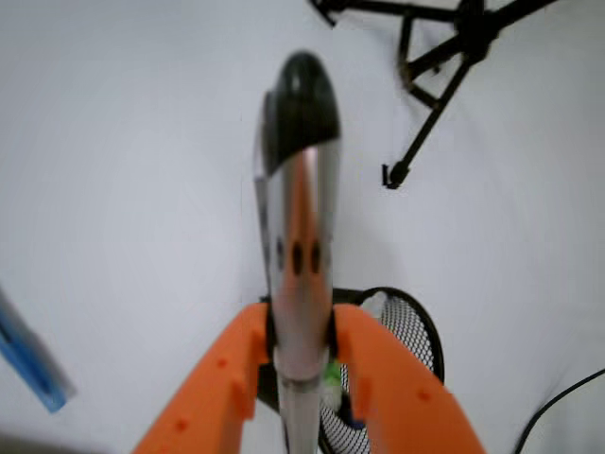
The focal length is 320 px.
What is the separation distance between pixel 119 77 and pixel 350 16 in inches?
7.74

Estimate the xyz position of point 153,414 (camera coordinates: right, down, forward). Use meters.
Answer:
(-0.095, 0.109, 0.193)

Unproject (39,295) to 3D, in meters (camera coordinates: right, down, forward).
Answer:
(-0.144, 0.033, 0.169)

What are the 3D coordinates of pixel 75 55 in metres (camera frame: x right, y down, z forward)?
(-0.131, -0.098, 0.176)

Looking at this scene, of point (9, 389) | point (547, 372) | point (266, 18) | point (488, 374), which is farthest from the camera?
point (547, 372)

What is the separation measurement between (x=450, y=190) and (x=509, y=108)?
12.1 centimetres

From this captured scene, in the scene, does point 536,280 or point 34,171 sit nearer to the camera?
point 34,171

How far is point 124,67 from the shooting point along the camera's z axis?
19.0 cm

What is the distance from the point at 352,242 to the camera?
285 millimetres

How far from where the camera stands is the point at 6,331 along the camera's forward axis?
160 mm

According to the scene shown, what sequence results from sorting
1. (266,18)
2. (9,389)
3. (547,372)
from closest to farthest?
1. (9,389)
2. (266,18)
3. (547,372)

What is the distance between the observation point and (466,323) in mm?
370

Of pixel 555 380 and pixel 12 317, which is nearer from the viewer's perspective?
pixel 12 317

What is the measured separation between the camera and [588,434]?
53.8 centimetres

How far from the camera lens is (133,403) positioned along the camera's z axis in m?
0.188

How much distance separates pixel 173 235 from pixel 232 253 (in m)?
0.040

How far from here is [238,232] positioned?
228 millimetres

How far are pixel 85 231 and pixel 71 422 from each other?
0.340ft

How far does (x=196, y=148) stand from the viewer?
0.700 feet

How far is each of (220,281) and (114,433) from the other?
102 mm

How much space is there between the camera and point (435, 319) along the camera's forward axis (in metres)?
0.342

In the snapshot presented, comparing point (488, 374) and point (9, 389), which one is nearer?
point (9, 389)

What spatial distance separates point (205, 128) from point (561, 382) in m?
0.610
